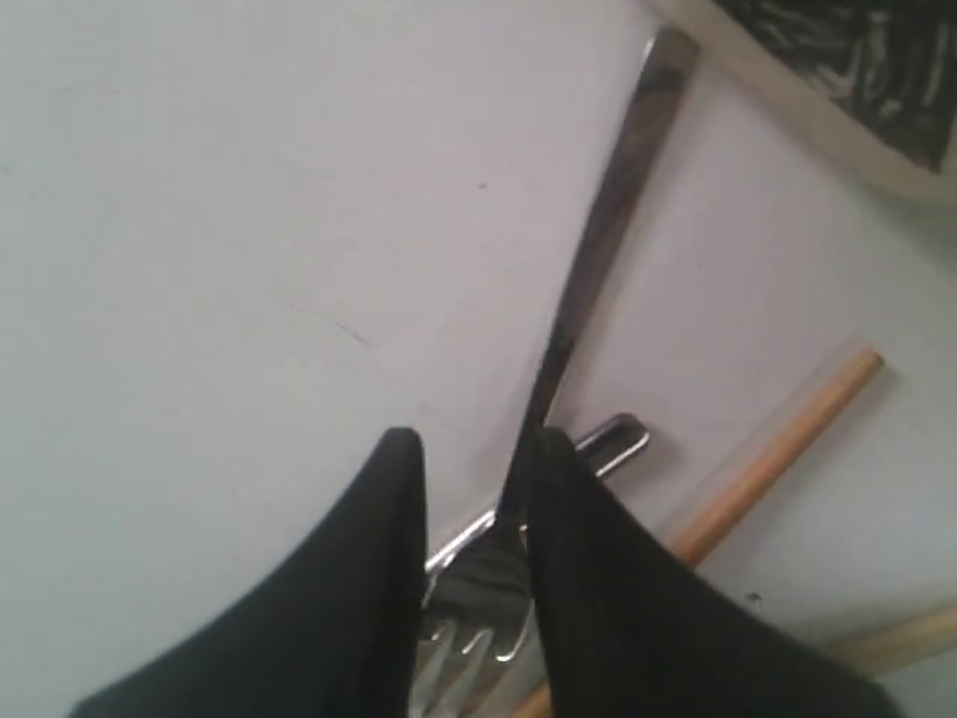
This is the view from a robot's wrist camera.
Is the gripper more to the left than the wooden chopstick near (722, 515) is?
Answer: yes
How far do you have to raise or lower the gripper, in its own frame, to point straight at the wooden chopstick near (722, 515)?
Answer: 2.6 centimeters down
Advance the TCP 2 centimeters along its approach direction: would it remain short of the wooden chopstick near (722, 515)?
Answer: yes
